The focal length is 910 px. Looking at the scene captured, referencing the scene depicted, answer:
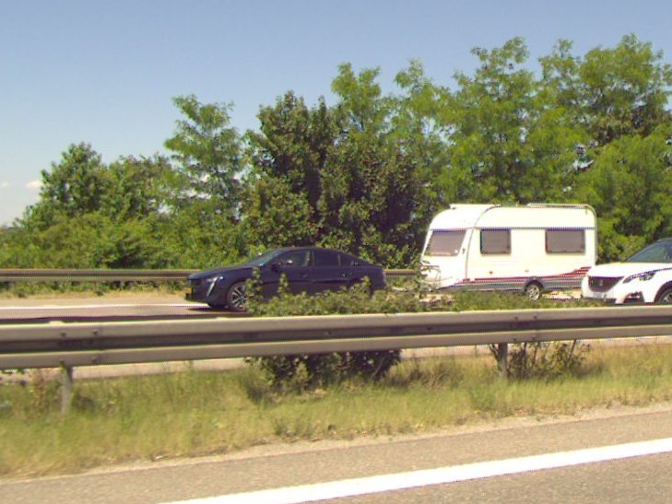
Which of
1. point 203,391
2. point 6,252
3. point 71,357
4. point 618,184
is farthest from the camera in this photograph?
point 618,184

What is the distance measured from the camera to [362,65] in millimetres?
35489

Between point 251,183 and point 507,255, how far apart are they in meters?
14.0

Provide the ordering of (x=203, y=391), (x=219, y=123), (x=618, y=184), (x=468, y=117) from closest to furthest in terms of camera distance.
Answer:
1. (x=203, y=391)
2. (x=219, y=123)
3. (x=468, y=117)
4. (x=618, y=184)

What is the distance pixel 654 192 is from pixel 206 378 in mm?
34899

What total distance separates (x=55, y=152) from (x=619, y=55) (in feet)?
89.5

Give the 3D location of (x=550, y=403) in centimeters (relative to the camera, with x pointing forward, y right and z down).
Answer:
(767, 185, 125)

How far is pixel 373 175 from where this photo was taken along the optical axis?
32.6 m

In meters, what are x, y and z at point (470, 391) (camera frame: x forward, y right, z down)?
(7.68, 1.16, 1.13)

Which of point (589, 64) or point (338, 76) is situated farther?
point (589, 64)

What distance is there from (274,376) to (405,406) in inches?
50.6

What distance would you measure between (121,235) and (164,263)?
301 cm

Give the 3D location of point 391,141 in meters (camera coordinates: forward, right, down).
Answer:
(36.30, 2.26, -4.27)

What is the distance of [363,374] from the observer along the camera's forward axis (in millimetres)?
7846

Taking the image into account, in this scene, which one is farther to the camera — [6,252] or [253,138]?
[253,138]

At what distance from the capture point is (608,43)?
46087 mm

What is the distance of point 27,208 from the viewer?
32.3 m

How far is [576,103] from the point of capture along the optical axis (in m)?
45.8

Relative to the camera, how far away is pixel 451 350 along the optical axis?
34.0 ft

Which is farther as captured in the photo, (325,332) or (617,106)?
(617,106)

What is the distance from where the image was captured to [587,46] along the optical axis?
43284 millimetres

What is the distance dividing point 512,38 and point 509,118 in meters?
3.27

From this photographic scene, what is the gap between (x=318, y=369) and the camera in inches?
316
